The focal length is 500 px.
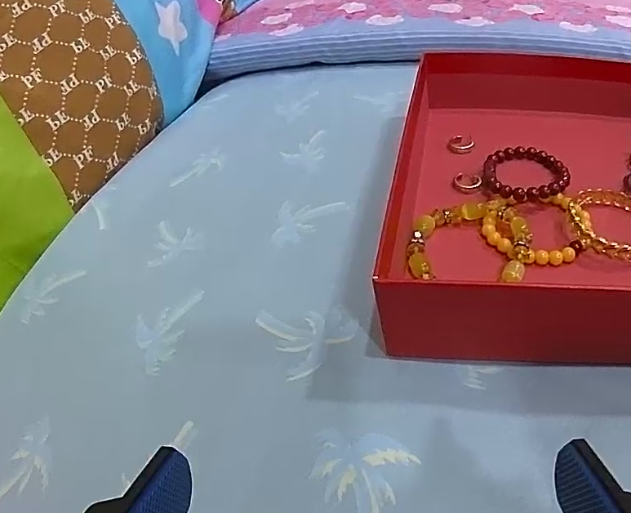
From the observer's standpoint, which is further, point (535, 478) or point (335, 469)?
point (335, 469)

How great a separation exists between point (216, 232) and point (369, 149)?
4.83 inches

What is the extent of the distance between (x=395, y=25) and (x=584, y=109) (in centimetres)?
21.0

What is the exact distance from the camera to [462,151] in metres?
0.32

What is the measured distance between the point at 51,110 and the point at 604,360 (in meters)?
0.38

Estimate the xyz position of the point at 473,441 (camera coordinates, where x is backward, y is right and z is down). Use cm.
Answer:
(-17.8, 6.0, 7.1)

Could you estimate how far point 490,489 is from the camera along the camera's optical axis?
0.530ft

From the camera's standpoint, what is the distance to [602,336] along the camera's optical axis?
0.17m

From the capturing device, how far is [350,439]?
0.19 metres

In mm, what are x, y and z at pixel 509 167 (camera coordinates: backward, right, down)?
(-300, 122, -59)

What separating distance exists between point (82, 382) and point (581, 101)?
0.38 metres

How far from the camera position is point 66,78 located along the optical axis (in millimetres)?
337

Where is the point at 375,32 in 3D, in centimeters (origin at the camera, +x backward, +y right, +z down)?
(-45.2, 5.4, -21.9)

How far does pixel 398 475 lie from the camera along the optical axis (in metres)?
0.17

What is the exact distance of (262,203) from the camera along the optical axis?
0.33 m

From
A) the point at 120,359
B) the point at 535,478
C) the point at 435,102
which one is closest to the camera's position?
the point at 535,478

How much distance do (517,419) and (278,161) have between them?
0.823ft

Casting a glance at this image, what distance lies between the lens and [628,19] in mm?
430

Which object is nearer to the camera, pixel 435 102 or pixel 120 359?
pixel 120 359

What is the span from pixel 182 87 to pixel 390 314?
37.6cm

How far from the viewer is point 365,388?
20.7 cm

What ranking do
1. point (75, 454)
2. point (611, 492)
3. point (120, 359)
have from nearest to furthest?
point (611, 492) → point (75, 454) → point (120, 359)
